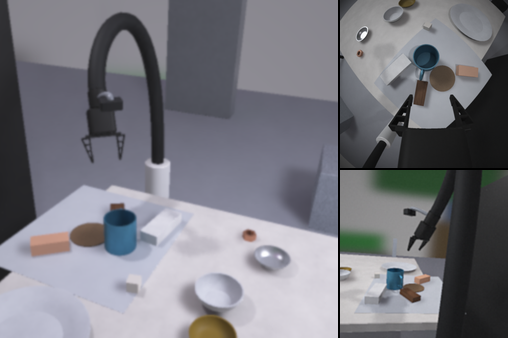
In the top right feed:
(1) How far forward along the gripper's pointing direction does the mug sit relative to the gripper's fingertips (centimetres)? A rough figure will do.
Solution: about 22 cm
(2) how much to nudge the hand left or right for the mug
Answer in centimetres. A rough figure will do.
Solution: left: 1 cm
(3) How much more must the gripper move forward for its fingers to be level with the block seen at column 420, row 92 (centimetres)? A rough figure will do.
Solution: about 13 cm
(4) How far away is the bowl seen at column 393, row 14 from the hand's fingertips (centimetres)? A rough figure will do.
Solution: about 44 cm
